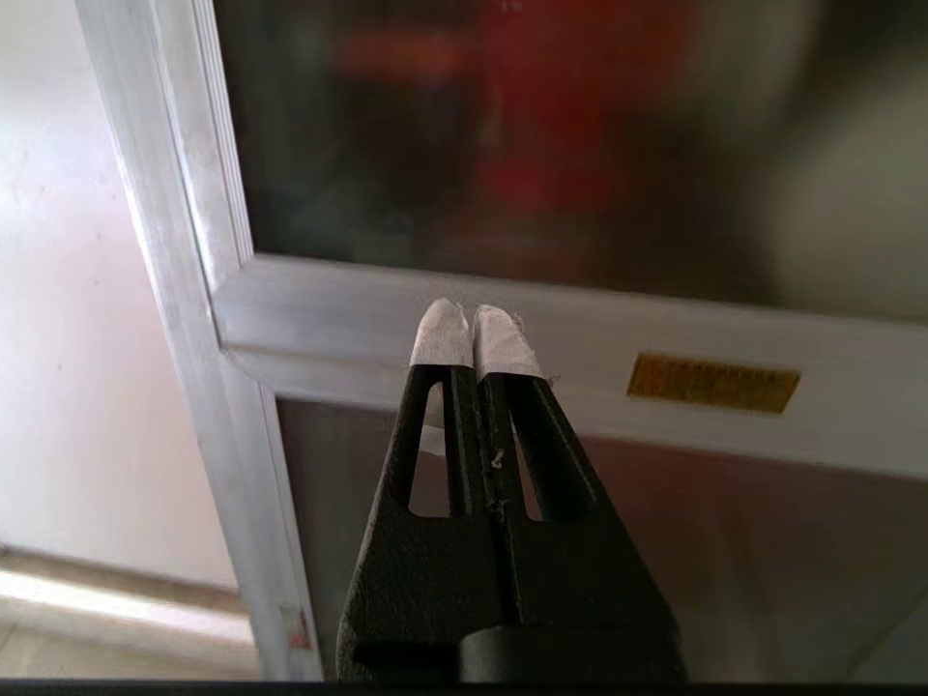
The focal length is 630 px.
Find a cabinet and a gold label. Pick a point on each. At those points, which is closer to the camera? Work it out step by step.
Cabinet: pixel (202, 288), depth ≈ 39.3 cm
Gold label: pixel (713, 383), depth ≈ 35.6 cm
Comparison: 35.6 < 39.3
Closer to the camera: gold label
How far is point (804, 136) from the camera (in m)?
0.28
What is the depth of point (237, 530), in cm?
54.3
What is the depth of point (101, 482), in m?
0.94
